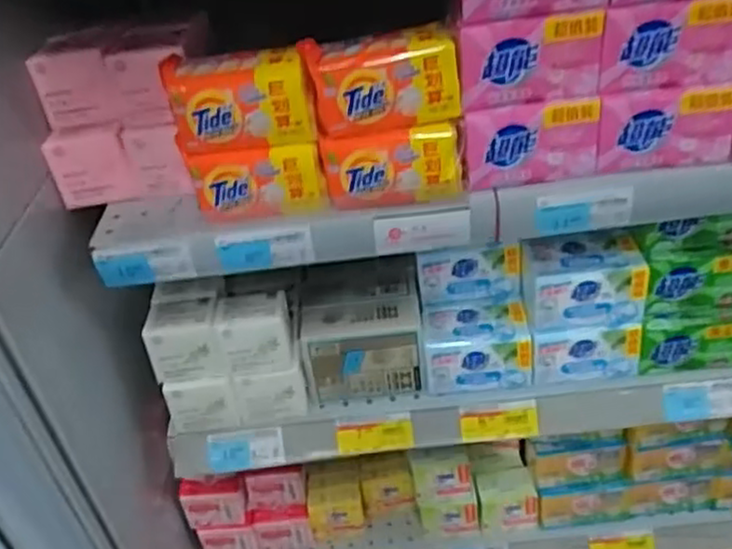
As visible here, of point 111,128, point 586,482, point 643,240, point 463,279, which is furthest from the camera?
point 586,482

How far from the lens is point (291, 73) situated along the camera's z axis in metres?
0.549

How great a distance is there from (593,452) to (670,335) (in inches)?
7.55

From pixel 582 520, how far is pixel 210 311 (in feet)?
1.733

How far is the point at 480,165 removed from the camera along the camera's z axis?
1.944ft

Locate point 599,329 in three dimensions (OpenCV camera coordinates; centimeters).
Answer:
(23.2, 5.5, 72.4)

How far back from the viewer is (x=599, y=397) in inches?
31.11

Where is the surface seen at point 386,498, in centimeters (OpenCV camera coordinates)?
(2.7, 28.6, 93.0)

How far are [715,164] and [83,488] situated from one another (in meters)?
0.616

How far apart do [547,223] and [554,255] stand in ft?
0.377

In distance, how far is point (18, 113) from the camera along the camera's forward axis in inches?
23.80

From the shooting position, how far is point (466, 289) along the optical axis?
0.778m

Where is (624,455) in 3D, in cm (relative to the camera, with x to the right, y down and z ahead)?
(30.2, 21.1, 85.0)

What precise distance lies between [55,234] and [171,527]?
0.382 meters

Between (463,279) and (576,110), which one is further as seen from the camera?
(463,279)

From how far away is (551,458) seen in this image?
85.2cm

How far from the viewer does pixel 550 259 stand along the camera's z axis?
28.31 inches

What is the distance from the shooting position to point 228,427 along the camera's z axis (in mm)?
756

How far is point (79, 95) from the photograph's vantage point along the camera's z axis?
64.2 cm

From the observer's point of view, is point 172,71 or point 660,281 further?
point 660,281

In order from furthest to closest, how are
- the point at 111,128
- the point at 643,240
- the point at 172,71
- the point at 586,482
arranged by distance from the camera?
the point at 586,482
the point at 643,240
the point at 111,128
the point at 172,71

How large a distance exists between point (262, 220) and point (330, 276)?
23.3 centimetres

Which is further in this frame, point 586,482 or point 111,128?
point 586,482
